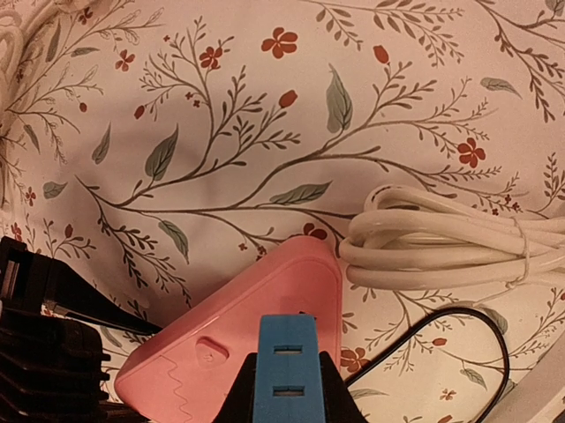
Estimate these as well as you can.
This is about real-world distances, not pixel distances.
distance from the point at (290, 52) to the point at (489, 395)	23.4 cm
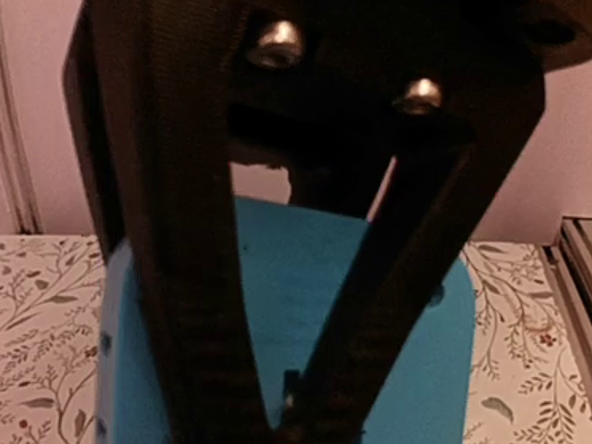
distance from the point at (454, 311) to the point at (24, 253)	65.0 cm
